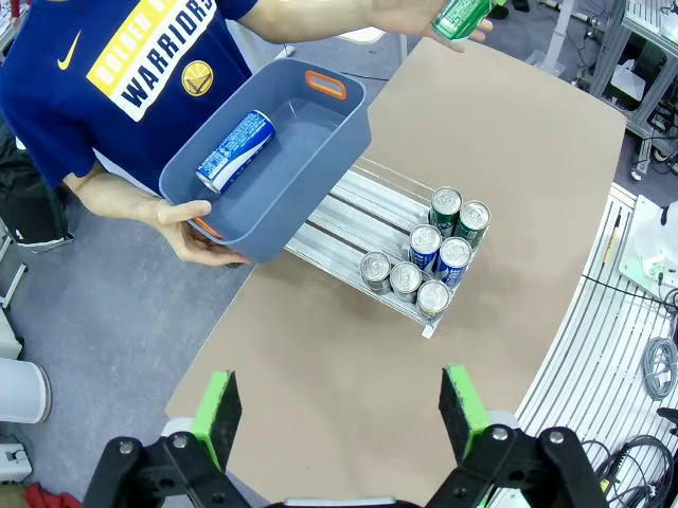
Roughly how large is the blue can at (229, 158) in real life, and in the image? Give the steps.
True size ≈ 14.4 cm
Endpoints: (205, 186), (266, 116)
Size in pixels = √((266 − 205)² + (186 − 116)²) = 93 px
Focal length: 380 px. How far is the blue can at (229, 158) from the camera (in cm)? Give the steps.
Depth = focal length × true size ÷ size in pixels = 380 × 14.4 ÷ 93 = 58.8 cm
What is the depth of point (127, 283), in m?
1.823
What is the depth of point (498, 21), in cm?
203.0
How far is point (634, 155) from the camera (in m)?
1.588
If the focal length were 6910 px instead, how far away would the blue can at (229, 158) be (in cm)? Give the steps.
Depth = focal length × true size ÷ size in pixels = 6910 × 14.4 ÷ 93 = 1069.9 cm
